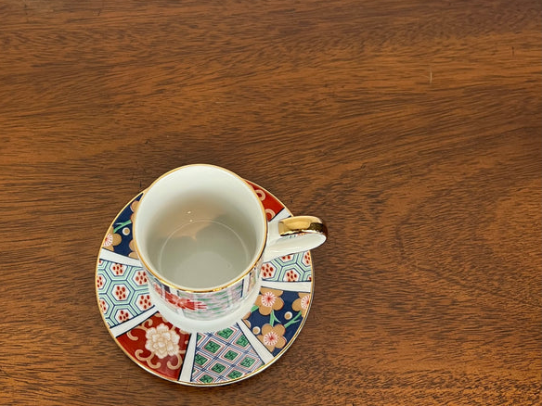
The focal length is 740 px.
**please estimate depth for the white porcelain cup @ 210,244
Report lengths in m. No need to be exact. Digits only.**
0.39

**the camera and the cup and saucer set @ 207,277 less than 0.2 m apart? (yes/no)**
no

